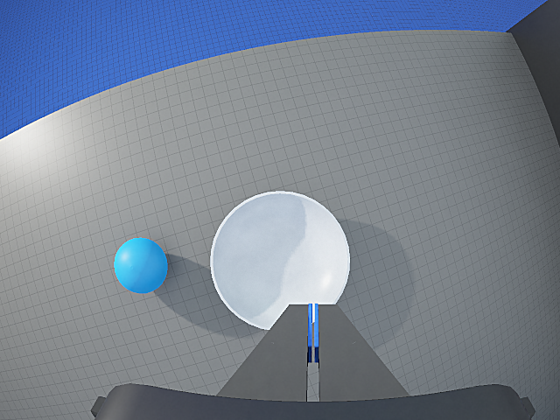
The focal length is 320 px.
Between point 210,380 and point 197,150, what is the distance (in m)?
0.31

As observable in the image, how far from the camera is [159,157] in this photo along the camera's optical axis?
1.327 ft

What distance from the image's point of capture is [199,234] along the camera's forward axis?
0.40 meters

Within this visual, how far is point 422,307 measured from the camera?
42.7 centimetres

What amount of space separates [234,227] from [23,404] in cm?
47.8

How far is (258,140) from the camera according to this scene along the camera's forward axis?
42.3 centimetres

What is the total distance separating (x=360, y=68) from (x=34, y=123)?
521 mm

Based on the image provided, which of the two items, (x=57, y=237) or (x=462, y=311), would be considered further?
(x=462, y=311)

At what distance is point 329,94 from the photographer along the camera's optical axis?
17.40 inches

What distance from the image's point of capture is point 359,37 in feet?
1.51

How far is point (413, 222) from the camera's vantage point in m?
0.44

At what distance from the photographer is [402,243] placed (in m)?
0.43

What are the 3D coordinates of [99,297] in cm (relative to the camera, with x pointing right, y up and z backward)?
(-24.7, -11.6, -37.6)

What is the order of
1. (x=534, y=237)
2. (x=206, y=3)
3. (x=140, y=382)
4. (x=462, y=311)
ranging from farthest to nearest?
(x=206, y=3) > (x=534, y=237) > (x=462, y=311) > (x=140, y=382)

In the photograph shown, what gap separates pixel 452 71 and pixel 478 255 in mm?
332

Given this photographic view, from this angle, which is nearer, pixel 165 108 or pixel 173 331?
pixel 173 331

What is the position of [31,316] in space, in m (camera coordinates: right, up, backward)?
(-0.375, -0.154, -0.357)

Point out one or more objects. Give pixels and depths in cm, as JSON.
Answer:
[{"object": "ball", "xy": [141, 265], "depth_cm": 32.7}, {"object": "bowl", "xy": [278, 256], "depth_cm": 40.6}]
